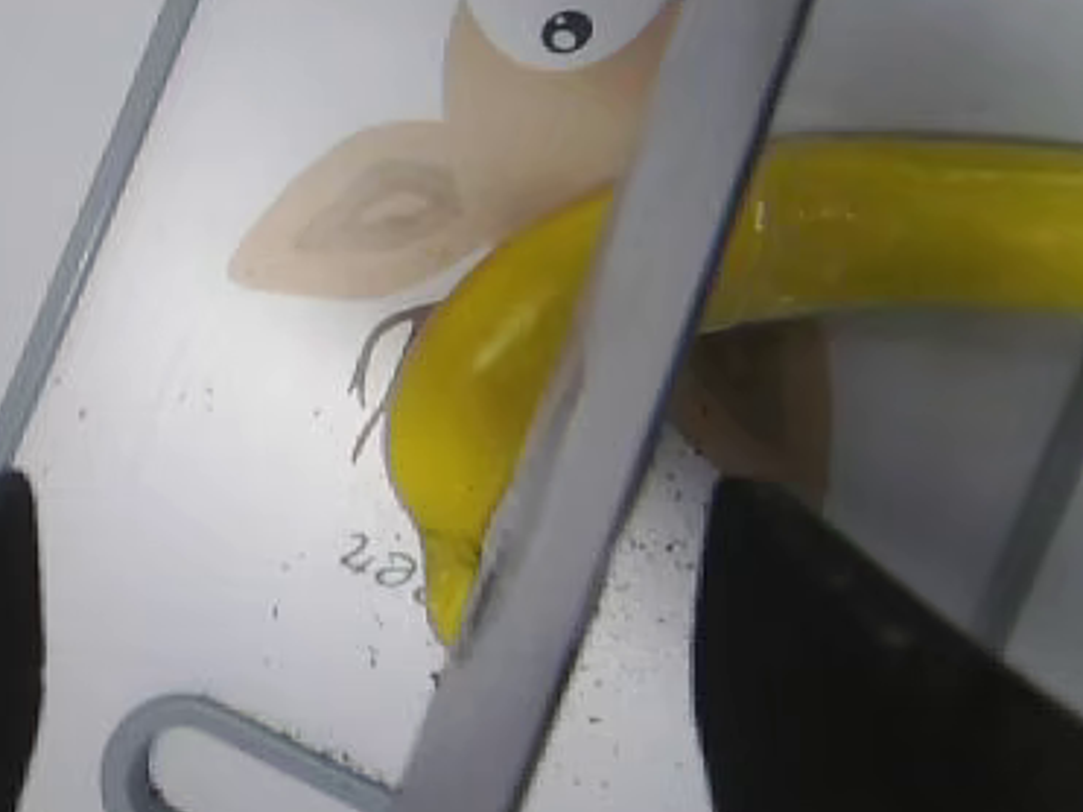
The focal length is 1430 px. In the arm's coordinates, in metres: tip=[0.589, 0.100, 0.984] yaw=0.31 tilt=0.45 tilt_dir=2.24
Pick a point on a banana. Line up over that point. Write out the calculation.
Banana: at (853, 220)
Spot straight below the gripper: (495, 417)
Gap right in the picture ≈ 0.068 m
Gap up in the picture ≈ 0.040 m
Picture right, in the arm's axes = (cos(yaw), sin(yaw)) = (cos(0.31), sin(0.31)) = (0.952, 0.305)
Picture up, in the arm's axes = (-sin(yaw), cos(yaw)) = (-0.305, 0.952)
Move = gap right × picture right + gap up × picture up = 0.068 × (0.952, 0.305) + 0.040 × (-0.305, 0.952) = (0.053, 0.059) m
Target = tip + move = (0.589, 0.100) + (0.053, 0.059) = (0.642, 0.159) m
Distance to move = √(0.053² + 0.059²) = 0.079 m
Lined up to begin with (within 0.02 m)? 0.079 ≥ 0.02, so no
